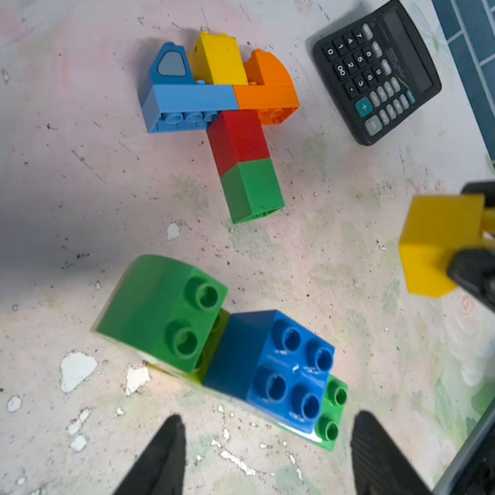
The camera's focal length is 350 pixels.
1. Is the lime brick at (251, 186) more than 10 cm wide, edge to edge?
No.
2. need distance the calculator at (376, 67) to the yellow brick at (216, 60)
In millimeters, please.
212
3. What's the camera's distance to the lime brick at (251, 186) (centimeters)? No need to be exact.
26
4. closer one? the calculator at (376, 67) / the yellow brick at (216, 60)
yellow brick
